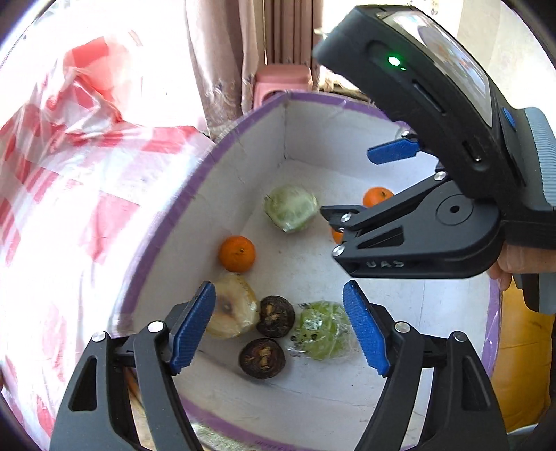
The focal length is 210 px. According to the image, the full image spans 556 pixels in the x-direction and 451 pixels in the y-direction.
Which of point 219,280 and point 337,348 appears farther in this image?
point 219,280

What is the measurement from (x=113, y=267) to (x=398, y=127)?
0.329 m

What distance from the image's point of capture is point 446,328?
18.0cm

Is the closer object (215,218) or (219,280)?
(215,218)

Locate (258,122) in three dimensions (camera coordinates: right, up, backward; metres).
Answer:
(-0.020, 0.104, -0.188)

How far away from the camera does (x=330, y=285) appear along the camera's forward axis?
216mm

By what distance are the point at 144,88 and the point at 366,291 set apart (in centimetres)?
42.3

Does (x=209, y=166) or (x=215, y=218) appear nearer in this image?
(x=209, y=166)

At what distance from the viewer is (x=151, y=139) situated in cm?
17.5

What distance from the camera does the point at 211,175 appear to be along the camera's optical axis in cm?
14.9

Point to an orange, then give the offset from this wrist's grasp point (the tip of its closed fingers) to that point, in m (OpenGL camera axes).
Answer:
(236, 253), offset (-0.040, 0.012, -0.071)

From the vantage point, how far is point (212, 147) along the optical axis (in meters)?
0.160

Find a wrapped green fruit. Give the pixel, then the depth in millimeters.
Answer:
[323,335], 167 millimeters

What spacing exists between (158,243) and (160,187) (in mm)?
48

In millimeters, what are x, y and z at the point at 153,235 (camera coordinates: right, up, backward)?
(-81, -3, -120)

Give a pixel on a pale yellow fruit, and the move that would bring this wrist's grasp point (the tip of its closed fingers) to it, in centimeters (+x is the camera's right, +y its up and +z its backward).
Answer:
(231, 311), offset (-4.2, -3.7, -4.7)

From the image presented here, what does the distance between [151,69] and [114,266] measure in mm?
946

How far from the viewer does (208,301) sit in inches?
3.86

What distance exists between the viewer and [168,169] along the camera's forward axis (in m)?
0.150

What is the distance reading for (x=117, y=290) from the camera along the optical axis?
0.331 ft
